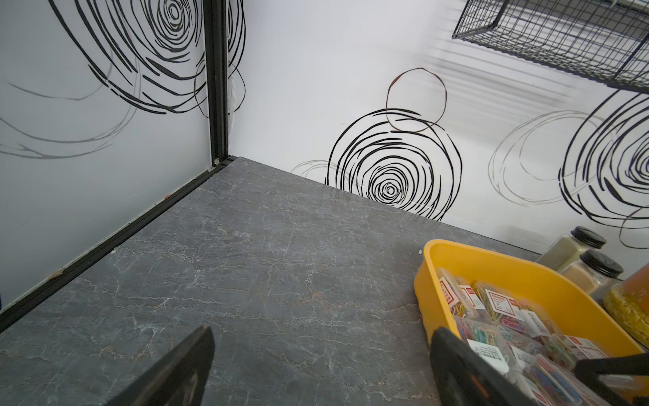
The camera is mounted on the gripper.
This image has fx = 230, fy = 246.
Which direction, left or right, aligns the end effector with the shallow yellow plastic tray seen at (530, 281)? Right
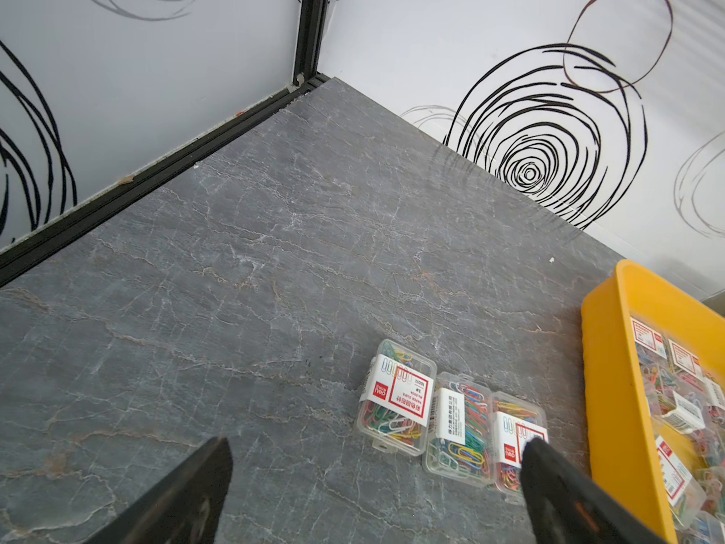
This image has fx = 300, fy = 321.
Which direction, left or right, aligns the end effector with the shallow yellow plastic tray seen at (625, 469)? Right
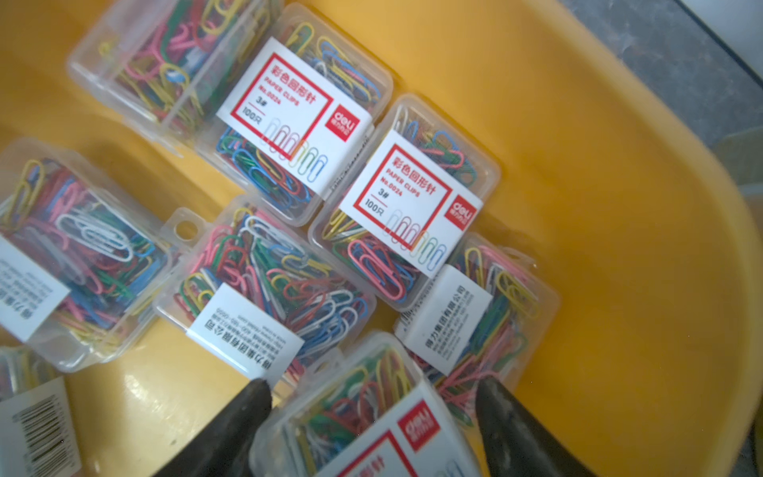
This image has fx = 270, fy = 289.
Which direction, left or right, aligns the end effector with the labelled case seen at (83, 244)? Left
